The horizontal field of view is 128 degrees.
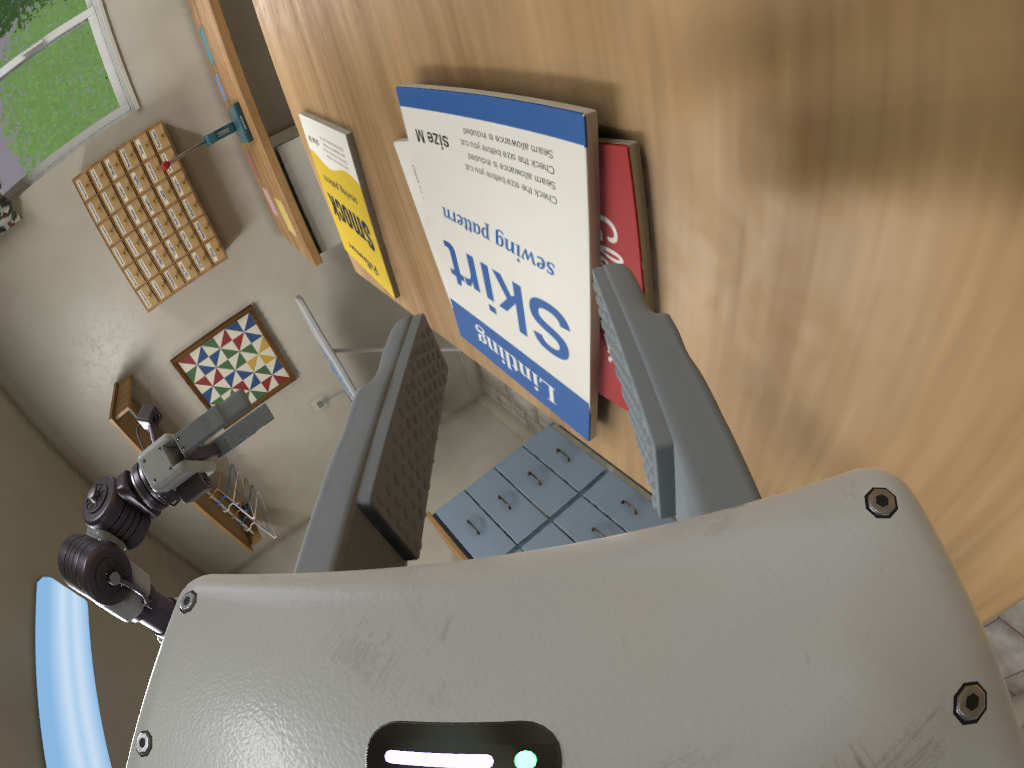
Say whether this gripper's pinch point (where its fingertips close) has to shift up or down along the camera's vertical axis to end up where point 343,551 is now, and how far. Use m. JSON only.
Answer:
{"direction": "down", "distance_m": 0.054}

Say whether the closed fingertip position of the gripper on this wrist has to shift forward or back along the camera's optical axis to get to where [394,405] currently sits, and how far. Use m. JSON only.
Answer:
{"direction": "back", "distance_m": 0.043}

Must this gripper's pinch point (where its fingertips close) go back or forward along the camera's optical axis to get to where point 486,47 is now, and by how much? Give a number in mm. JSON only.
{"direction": "forward", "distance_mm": 31}

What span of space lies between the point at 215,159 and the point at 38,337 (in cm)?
121.9

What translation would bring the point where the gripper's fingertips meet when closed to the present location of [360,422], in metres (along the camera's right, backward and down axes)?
(-0.035, 0.046, 0.033)

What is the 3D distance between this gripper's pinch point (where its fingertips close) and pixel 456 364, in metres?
3.024

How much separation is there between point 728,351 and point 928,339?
87 millimetres

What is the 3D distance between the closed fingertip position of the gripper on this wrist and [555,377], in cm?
14.6

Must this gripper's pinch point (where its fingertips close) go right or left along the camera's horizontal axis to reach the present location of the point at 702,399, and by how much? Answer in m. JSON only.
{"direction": "right", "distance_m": 0.032}

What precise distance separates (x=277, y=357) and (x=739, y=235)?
98.62 inches

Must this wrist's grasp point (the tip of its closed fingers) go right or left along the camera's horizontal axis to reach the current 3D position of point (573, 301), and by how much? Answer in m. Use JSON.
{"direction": "right", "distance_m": 0.029}

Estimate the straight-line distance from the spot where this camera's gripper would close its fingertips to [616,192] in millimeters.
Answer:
68

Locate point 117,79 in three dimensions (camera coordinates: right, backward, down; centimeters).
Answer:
(-173.4, -115.5, -133.8)

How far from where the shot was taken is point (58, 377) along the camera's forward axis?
145.8cm

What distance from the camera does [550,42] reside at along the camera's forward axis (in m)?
0.148

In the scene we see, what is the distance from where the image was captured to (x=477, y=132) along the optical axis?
19.8 centimetres

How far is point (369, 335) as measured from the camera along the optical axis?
2.599 meters

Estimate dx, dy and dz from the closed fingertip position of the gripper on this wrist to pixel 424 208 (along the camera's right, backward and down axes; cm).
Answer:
(-6.5, -17.0, -10.3)

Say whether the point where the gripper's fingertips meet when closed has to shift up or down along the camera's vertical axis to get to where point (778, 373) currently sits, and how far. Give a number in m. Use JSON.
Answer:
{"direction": "down", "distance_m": 0.021}

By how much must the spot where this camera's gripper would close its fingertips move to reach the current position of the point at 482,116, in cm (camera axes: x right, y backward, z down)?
(-1.5, -4.3, -9.8)
